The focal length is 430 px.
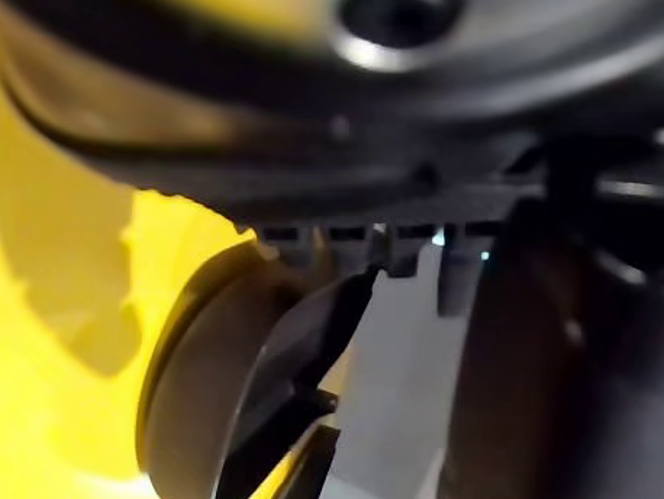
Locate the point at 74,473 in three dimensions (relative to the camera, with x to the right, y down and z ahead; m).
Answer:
(-0.093, 0.081, 0.154)

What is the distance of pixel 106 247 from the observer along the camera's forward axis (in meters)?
0.13

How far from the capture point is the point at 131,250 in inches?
5.65

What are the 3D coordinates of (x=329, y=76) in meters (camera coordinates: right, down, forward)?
(0.000, -0.017, 0.047)

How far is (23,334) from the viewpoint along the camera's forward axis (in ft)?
0.38

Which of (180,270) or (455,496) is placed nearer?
(455,496)

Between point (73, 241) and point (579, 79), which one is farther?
point (73, 241)

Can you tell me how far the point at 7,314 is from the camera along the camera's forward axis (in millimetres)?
109

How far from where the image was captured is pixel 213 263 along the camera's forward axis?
0.20 meters

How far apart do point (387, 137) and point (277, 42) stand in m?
0.01

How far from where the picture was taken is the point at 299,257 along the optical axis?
0.12m

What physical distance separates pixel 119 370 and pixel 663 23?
0.17 meters

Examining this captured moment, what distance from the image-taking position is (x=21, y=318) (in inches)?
4.47

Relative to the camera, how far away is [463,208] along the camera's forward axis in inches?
2.61

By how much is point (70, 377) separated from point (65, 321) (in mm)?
22

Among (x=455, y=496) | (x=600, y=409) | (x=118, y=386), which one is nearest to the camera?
(x=600, y=409)

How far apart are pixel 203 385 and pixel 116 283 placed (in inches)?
2.24

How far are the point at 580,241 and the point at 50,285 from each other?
0.12 metres

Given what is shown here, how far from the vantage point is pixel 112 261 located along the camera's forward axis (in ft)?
0.45

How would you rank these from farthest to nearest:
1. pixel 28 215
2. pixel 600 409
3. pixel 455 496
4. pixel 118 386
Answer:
pixel 118 386 → pixel 28 215 → pixel 455 496 → pixel 600 409

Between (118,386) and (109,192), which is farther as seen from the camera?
(118,386)

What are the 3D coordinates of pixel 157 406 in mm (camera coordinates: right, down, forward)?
(-72, 65, 177)

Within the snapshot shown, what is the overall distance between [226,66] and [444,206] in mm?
35
